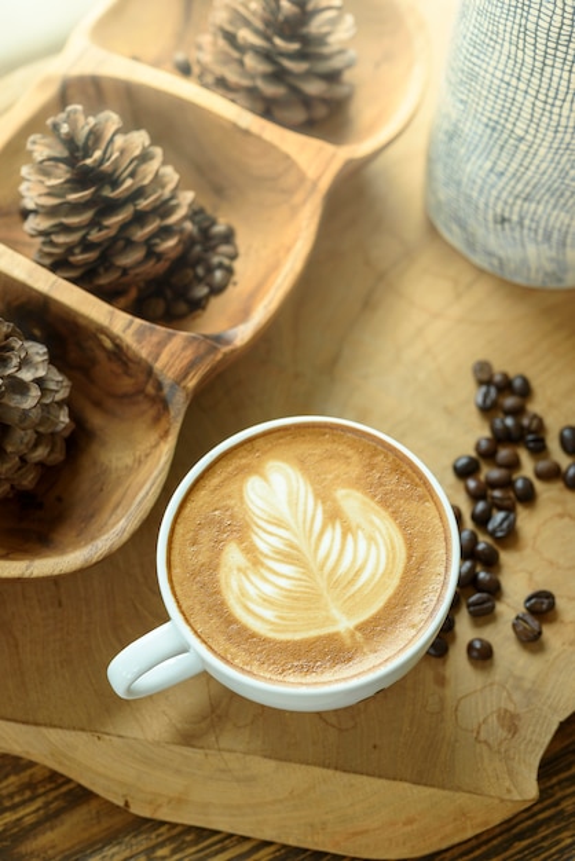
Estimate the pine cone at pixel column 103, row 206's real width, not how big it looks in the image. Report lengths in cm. 6cm
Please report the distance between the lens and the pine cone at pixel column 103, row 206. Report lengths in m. 0.53m
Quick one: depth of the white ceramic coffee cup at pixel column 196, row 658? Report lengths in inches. 18in
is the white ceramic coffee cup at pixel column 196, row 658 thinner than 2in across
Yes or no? No
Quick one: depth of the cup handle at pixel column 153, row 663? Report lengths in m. 0.46m
